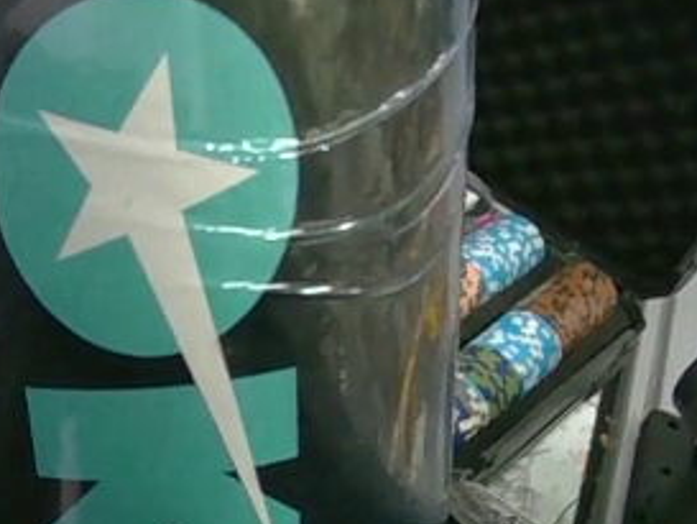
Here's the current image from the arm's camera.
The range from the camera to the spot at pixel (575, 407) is 24.9 inches.
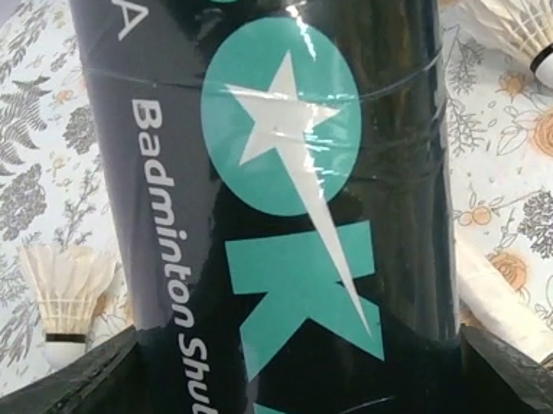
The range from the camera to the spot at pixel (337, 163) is 3.7 inches.
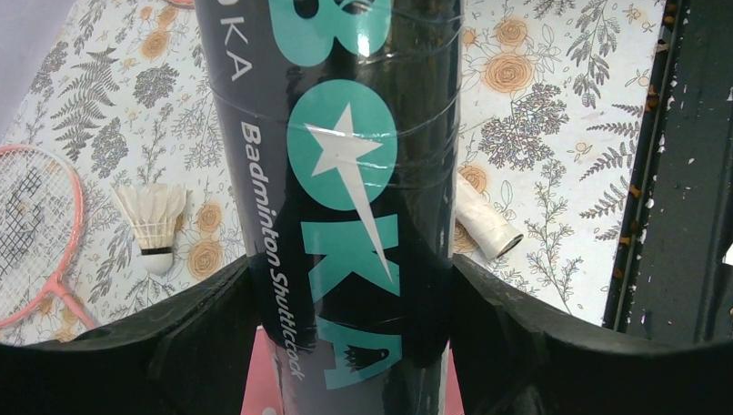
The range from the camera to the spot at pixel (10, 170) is 18.9 inches.
